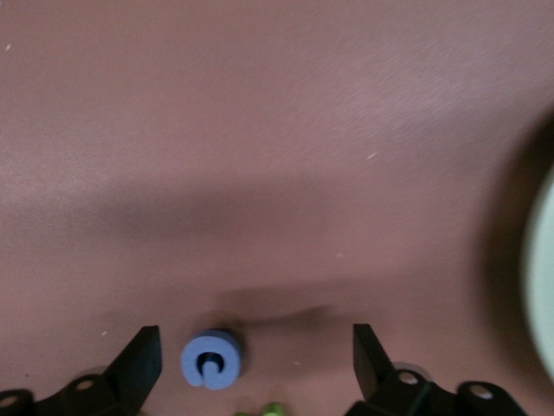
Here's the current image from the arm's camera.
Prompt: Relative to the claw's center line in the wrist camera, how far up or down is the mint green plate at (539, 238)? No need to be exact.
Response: Up 0.05 m.

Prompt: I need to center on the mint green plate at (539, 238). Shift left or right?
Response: Right.

